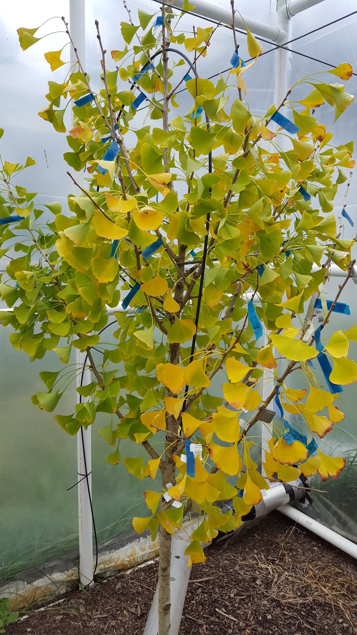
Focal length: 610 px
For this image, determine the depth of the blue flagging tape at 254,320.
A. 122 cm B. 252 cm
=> A.
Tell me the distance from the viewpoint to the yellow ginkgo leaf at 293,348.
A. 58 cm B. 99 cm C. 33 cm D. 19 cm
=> B.
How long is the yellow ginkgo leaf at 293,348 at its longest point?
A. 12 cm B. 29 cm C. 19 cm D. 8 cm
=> D.
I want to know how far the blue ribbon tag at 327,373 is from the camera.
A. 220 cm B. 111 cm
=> B.
